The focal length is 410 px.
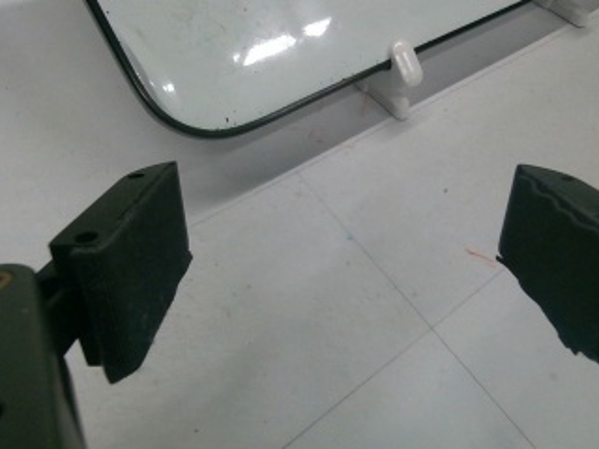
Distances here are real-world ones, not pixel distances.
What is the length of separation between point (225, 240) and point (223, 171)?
37 millimetres

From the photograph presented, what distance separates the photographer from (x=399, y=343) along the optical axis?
15.1 cm

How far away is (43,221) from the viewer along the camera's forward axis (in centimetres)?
17.3

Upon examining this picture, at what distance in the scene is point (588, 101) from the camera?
0.229m

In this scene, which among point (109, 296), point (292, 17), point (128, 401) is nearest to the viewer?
point (109, 296)

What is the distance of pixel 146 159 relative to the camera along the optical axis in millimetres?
193

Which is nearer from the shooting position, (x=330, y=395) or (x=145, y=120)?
(x=330, y=395)

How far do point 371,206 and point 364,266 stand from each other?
3.1 centimetres

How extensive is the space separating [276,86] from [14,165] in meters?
0.125

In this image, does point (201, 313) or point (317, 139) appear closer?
point (201, 313)

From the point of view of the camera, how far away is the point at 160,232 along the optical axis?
0.290ft

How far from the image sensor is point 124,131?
202 millimetres

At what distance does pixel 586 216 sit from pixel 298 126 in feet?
0.507

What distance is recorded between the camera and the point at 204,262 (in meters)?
0.165

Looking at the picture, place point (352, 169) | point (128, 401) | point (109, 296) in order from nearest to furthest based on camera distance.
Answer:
point (109, 296) → point (128, 401) → point (352, 169)

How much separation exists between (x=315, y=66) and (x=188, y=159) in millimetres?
73

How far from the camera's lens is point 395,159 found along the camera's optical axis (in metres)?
0.199

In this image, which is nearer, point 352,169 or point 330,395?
point 330,395

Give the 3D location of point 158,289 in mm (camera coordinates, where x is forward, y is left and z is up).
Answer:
(86, 30, -14)

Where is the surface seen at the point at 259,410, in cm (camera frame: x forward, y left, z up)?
(13.6, 1.3, -6.3)

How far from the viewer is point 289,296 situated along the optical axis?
0.523 ft

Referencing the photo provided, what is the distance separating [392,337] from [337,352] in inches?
0.86

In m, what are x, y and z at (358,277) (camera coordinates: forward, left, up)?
(0.165, -0.024, -0.022)
